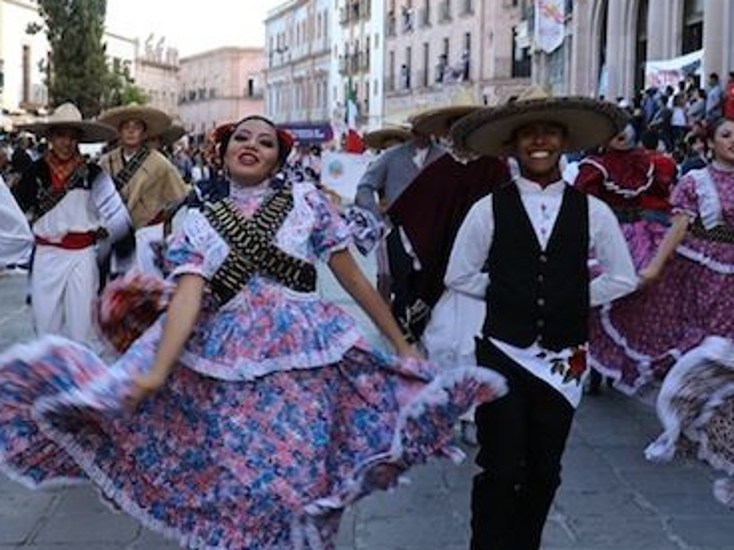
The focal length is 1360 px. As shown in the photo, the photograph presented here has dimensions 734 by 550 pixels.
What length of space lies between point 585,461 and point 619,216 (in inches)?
91.7

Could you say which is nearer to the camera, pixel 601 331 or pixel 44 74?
pixel 601 331

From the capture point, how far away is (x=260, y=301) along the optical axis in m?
4.50

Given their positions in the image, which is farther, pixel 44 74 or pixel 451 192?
pixel 44 74

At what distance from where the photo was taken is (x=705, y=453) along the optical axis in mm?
5361

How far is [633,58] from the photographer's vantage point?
3544 cm

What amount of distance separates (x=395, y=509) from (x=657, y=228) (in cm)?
371

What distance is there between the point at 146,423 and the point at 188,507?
1.00 ft

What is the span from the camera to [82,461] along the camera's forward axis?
4376 mm

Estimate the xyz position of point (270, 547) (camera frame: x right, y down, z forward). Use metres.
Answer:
(-0.31, 0.86, 4.26)

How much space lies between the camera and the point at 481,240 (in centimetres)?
515

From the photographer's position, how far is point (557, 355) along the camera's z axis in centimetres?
504

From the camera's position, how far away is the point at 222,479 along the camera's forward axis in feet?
14.0

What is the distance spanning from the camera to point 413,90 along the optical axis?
3053 inches

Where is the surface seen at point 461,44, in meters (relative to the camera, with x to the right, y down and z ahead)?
(4.76, -11.69, 69.58)

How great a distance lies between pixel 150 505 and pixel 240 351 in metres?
0.58

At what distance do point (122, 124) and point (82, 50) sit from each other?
152 ft

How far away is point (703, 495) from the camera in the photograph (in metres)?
6.96

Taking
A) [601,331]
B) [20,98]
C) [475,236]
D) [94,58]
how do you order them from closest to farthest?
[475,236]
[601,331]
[94,58]
[20,98]

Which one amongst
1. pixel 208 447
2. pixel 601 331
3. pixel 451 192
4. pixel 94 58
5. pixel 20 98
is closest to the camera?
pixel 208 447

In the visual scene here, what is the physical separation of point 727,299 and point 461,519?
114 inches

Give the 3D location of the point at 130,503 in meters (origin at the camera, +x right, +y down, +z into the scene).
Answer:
(-0.77, 0.75, 4.37)
